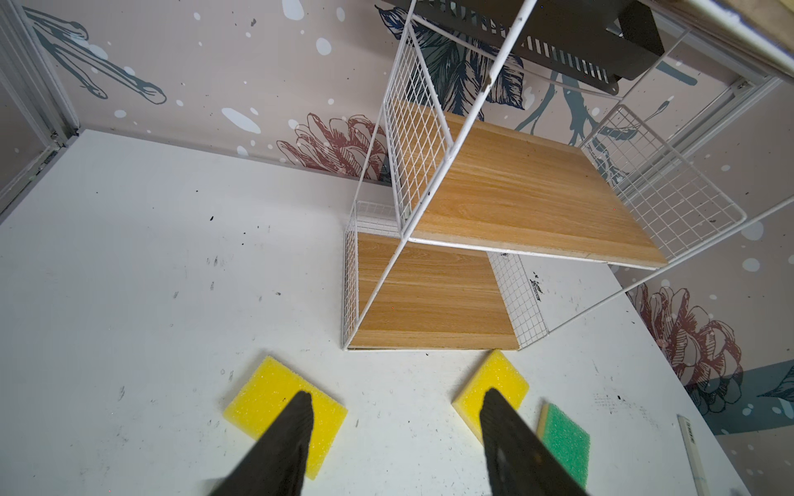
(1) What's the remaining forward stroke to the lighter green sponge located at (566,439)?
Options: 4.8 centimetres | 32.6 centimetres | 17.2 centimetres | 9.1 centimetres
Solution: 17.2 centimetres
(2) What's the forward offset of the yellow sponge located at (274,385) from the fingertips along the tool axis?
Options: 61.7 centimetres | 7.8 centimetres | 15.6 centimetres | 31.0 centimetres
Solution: 15.6 centimetres
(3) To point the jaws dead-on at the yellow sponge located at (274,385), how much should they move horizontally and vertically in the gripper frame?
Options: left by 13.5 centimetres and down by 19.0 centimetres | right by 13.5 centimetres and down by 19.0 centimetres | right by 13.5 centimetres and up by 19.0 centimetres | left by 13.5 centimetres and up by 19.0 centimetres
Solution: left by 13.5 centimetres and down by 19.0 centimetres
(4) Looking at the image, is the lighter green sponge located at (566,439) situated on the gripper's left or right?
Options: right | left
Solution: right
